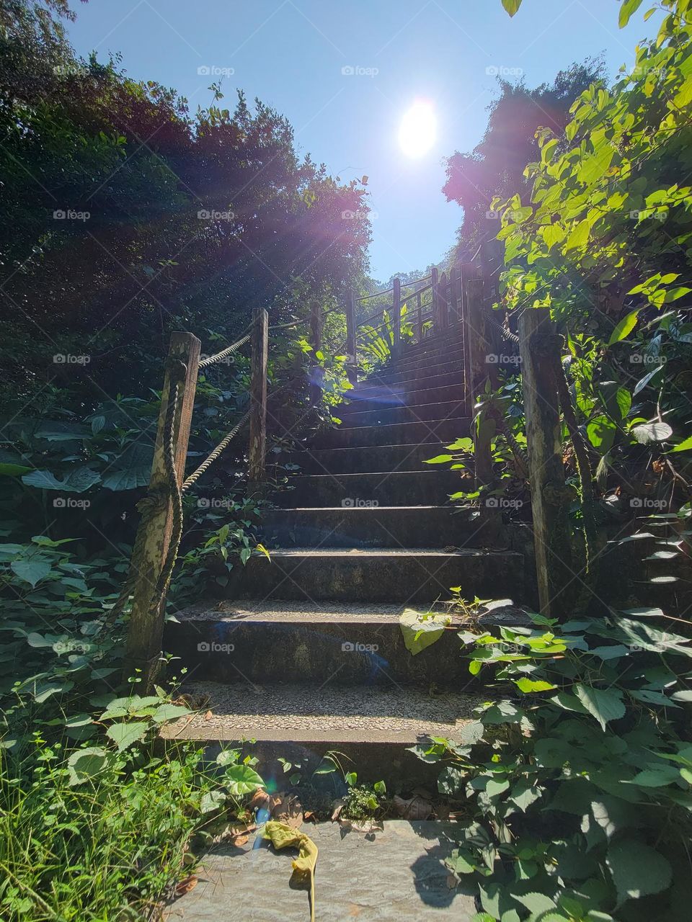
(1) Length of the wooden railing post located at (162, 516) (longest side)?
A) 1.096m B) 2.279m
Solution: A)
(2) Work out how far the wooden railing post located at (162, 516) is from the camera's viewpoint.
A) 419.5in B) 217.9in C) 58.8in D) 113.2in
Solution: C)
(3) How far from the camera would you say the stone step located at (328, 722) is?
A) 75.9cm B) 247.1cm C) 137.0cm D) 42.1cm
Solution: C)
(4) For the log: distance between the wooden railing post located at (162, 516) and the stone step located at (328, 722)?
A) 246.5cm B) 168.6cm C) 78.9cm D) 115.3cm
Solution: C)
